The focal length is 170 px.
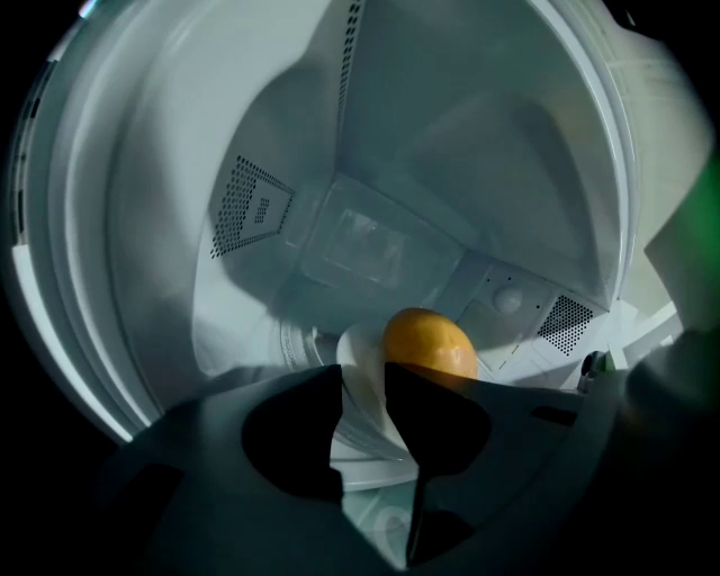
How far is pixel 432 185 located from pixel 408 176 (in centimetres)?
2.9

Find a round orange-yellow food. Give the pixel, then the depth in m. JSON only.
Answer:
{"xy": [428, 347], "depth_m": 0.104}

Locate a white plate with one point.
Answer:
(356, 370)

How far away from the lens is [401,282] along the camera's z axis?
0.317 meters

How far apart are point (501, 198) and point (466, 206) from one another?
0.049 m

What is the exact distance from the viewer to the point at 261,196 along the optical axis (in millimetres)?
104

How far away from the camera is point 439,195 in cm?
18.3

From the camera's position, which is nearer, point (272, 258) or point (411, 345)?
point (411, 345)

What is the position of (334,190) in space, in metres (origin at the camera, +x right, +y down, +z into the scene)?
(-0.039, -0.143, 0.235)

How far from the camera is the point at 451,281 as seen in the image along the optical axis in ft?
1.021

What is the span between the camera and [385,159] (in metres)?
0.157

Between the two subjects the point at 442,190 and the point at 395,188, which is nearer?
the point at 442,190

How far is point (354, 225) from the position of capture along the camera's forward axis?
26.4 cm

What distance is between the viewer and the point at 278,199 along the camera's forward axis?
13.8 cm

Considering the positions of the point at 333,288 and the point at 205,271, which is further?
the point at 333,288

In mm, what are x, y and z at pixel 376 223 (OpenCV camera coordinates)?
(25, -102, 267)

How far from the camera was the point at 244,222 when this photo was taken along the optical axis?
9.8 centimetres

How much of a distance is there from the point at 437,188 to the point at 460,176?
0.137ft

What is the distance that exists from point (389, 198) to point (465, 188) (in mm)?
125
